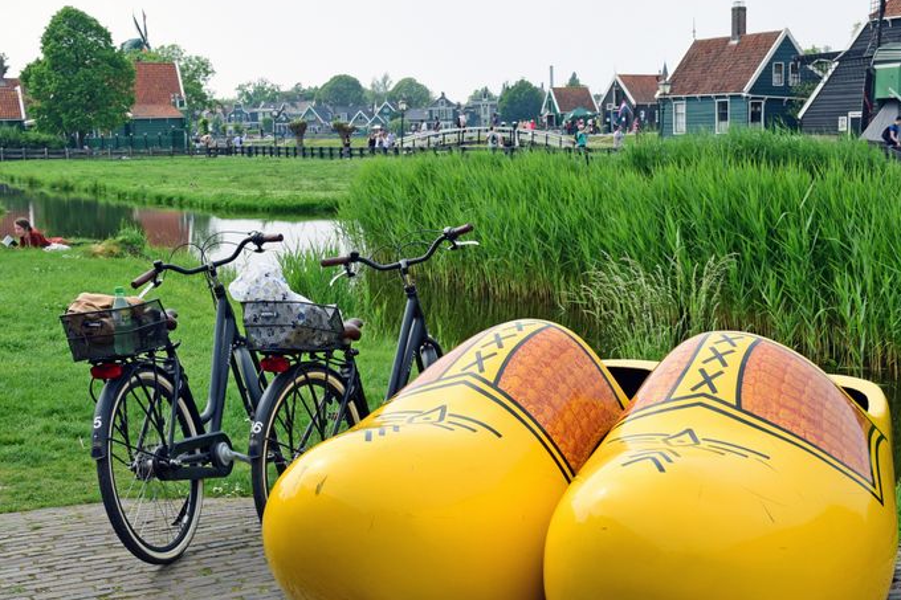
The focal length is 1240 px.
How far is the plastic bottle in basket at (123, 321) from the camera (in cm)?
446.1
